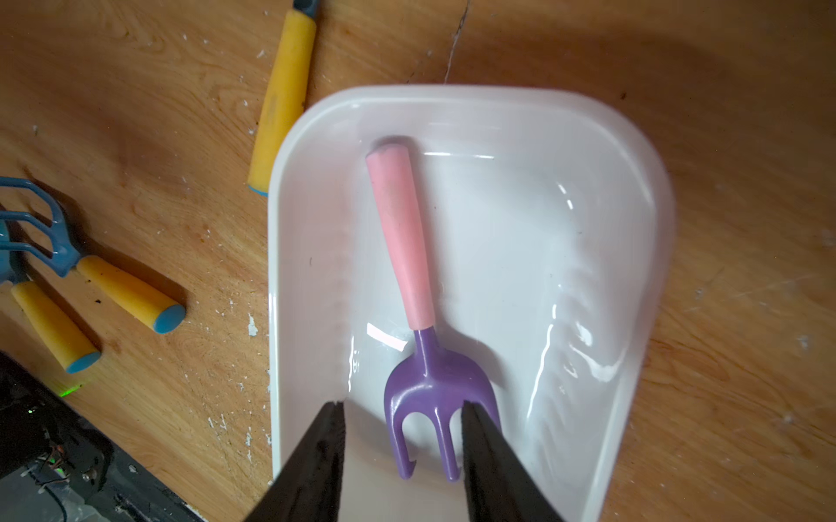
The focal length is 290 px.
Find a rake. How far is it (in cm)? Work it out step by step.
Position in the image: (403, 253)
Endpoints: (386, 144), (455, 481)
Span in the image = √((455 − 386)² + (481 − 144)²) = 344 px
True span ≈ 19.9 cm
Distance = focal length × true span ÷ span in the image = 290 × 19.9 ÷ 344 = 16.8 cm
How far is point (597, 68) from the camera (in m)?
0.151
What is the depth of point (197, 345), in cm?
26.4
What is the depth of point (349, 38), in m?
0.182
